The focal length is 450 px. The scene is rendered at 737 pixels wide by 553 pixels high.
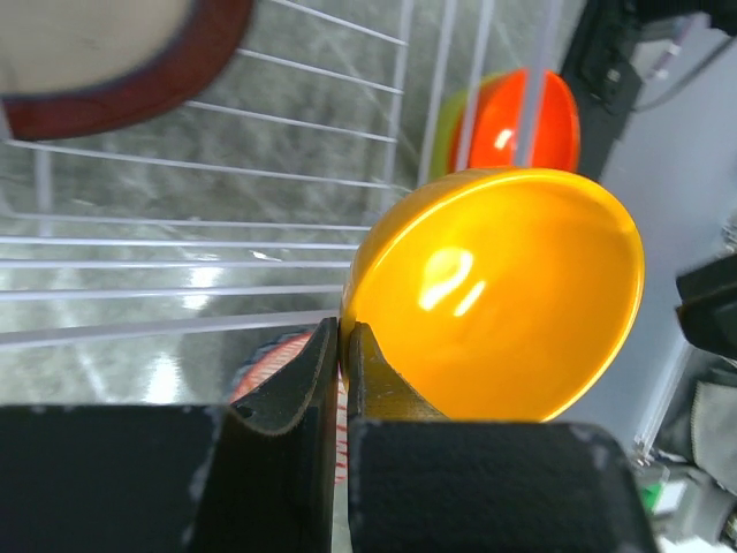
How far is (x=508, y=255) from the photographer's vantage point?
0.185 meters

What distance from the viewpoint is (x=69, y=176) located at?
22.5 cm

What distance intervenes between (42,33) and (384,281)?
0.147 m

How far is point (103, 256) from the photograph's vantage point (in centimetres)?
24.3

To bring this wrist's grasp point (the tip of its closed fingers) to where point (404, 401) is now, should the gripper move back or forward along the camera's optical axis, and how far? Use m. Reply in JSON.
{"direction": "back", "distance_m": 0.067}

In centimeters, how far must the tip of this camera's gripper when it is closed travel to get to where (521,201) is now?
7.8

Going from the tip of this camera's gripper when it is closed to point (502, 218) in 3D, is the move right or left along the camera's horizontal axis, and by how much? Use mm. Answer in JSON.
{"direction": "right", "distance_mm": 58}

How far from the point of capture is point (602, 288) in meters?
0.168

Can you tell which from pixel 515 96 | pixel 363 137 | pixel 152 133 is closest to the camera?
pixel 152 133

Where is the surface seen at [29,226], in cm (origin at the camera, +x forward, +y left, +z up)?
(22.2, 16.8, 2.6)

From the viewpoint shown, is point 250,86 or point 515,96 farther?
point 515,96

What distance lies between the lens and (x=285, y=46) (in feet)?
0.874

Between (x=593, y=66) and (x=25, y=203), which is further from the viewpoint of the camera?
(x=593, y=66)

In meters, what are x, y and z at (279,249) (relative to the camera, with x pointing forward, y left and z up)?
(0.300, 0.058, 0.020)

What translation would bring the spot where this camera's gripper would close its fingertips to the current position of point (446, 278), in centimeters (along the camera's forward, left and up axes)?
(4.0, -3.9, 1.8)

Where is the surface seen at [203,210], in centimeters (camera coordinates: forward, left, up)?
(26.6, 9.7, 4.1)

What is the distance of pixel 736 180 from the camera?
0.686 m

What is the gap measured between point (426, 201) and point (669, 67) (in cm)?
53.0

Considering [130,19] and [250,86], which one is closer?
[130,19]

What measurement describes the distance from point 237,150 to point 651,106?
0.471 meters

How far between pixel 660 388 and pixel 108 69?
33.96 inches

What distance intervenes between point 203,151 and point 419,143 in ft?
0.523

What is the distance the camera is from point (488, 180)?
0.421ft

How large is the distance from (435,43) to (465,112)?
93 millimetres

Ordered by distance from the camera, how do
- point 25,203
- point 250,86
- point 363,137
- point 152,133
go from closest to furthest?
point 25,203 < point 152,133 < point 250,86 < point 363,137

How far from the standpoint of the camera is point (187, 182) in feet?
0.842

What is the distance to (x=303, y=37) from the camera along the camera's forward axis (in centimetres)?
27.1
